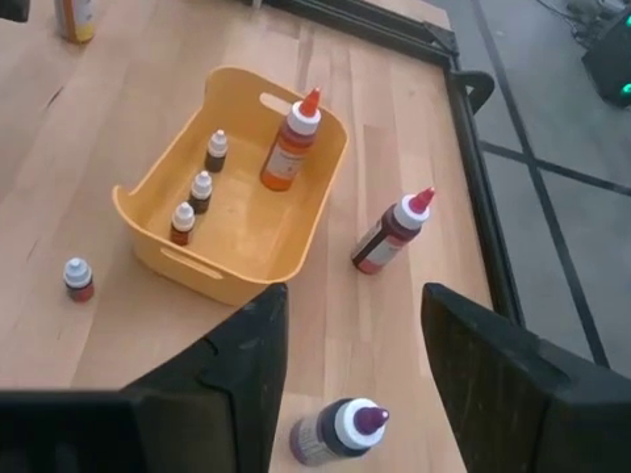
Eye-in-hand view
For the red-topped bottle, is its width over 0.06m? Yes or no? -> No
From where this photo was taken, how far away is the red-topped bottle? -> 0.388m
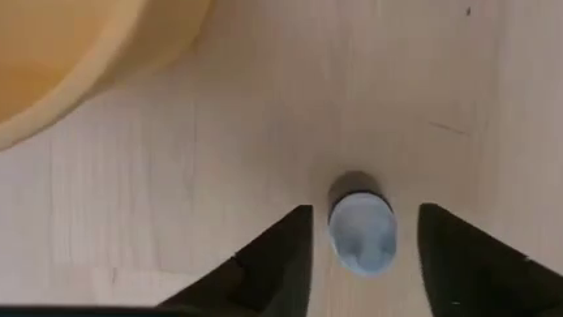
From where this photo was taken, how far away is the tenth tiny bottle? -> 0.103m
